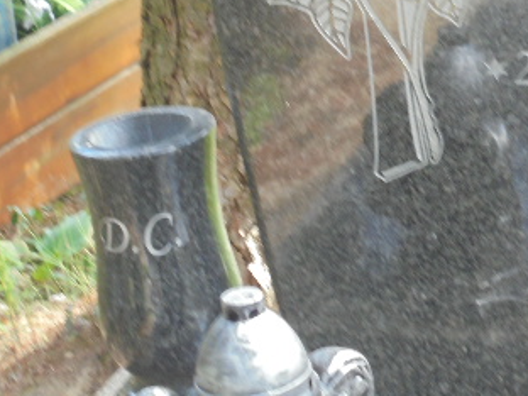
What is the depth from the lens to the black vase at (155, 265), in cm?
249.7
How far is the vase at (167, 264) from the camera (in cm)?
249.7
